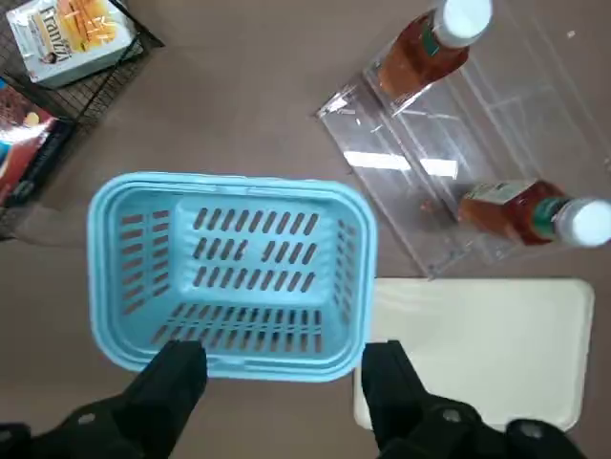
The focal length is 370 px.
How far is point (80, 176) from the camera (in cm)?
57.9
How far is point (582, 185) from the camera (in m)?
0.573
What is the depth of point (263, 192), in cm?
40.5
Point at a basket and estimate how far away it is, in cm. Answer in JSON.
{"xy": [255, 268], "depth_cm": 59.4}
